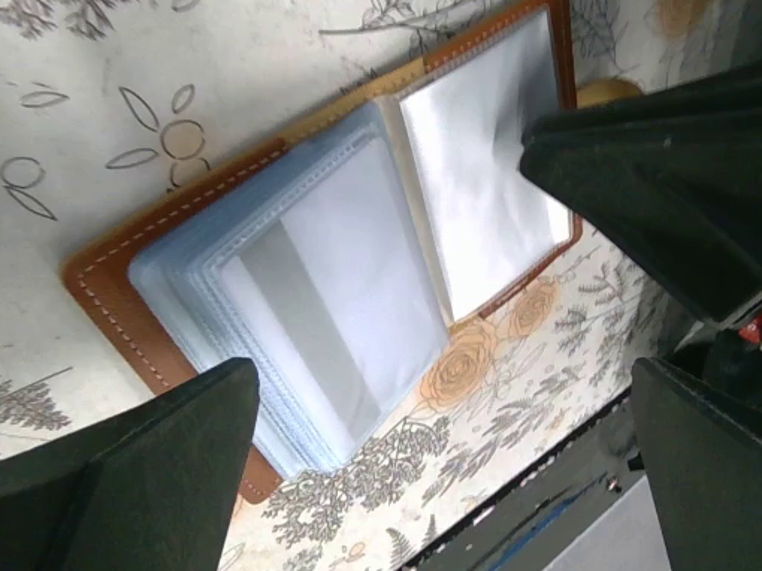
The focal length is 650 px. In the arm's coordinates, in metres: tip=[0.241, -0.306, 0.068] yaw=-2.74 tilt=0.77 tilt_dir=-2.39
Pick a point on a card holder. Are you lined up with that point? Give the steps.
Card holder: at (342, 230)
Going straight down, the gripper lands at: (349, 288)
Offset right in the image ≈ 0.001 m
Offset up in the image ≈ 0.017 m
Image right, in the arm's axes = (cos(yaw), sin(yaw)) = (cos(-2.74), sin(-2.74)) = (-0.920, -0.391)
Image up, in the arm's axes = (-sin(yaw), cos(yaw)) = (0.391, -0.920)
Move = offset right * image right + offset up * image up = 0.001 * (-0.920, -0.391) + 0.017 * (0.391, -0.920) = (0.006, -0.016) m
New position = tip + move = (0.241, -0.306) + (0.006, -0.016) = (0.247, -0.322) m
Length of the move = sqrt(0.006^2 + (-0.016)^2) = 0.017 m
Lined up (within 0.02 m)? 0.017 < 0.02, so yes
